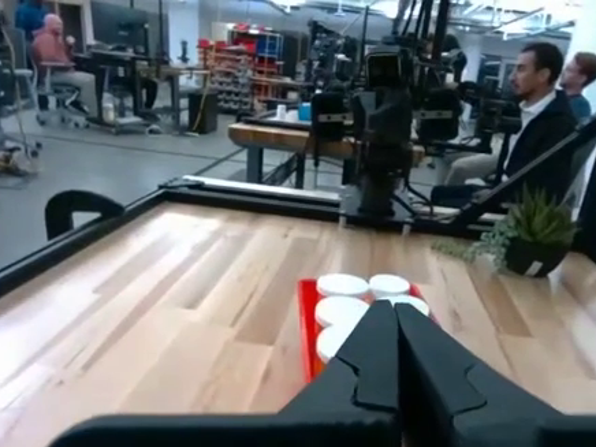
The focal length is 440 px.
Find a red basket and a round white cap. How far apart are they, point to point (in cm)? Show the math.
Red basket: at (306, 289), depth: about 40.3 cm
Round white cap: at (388, 286), depth: about 38.5 cm
Offset across the image: about 7.3 cm
Depth offset = 40.3 - 38.5 = 1.8 cm
Distance = sqrt(offset across the image^2 + depth offset^2) = sqrt(7.3^2 + 1.8^2) = 7.5 cm
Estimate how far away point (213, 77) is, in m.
4.506
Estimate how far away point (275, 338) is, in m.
0.423
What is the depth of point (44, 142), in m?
4.542
